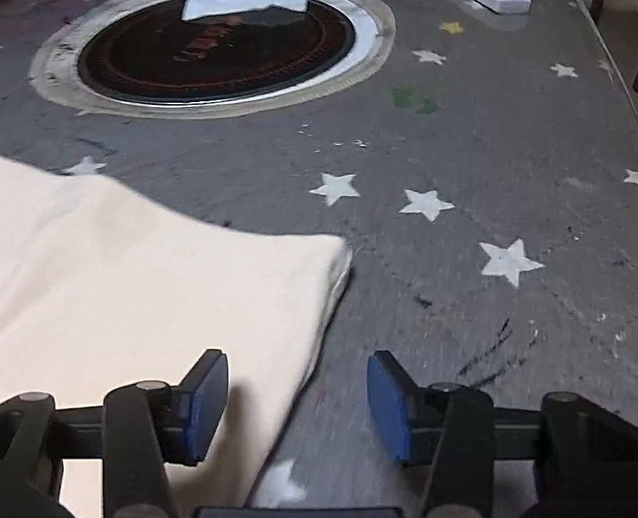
> what depth is the cream cloth near <9, 281> at
Answer in a sentence.
It's 217 millimeters away.
> Give a pixel on the round black inset, and its distance along the optical axis in millimetres.
<218, 52>, 400 millimeters
> Along the viewing direction, how far away is the surface at <18, 200>? Tell me briefly.
Roughly 254 millimeters.
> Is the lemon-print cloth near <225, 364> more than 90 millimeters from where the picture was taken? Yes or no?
There isn't a lemon-print cloth in this view.
